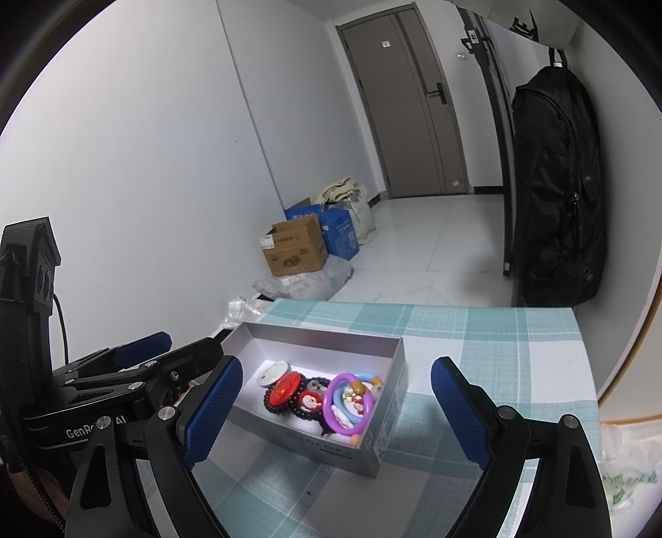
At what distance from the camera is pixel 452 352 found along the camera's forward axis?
23.1 centimetres

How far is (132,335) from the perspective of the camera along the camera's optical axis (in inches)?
27.68

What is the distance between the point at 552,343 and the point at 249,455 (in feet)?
1.023

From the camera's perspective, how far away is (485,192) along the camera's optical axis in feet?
6.264

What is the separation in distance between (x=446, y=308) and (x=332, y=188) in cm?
127.2

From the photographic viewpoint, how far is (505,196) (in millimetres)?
738

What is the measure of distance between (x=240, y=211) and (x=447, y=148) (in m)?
1.835

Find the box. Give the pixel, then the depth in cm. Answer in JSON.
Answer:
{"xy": [314, 451], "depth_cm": 15.3}

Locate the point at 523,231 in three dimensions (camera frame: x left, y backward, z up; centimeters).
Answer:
(-34.0, -37.1, 10.2)

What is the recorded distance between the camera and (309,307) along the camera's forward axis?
378mm

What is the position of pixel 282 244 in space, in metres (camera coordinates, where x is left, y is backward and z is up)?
(0.248, -1.123, 0.192)

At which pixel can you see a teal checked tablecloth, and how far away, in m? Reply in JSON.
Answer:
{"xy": [475, 339], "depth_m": 0.234}

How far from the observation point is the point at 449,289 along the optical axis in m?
0.981

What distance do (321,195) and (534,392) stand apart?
1466 mm

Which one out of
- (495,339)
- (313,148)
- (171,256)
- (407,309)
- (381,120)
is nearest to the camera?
(495,339)

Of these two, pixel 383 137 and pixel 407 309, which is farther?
pixel 383 137

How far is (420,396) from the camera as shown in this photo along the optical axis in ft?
0.661

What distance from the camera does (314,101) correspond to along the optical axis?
1488mm

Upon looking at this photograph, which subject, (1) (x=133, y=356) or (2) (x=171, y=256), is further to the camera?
(2) (x=171, y=256)
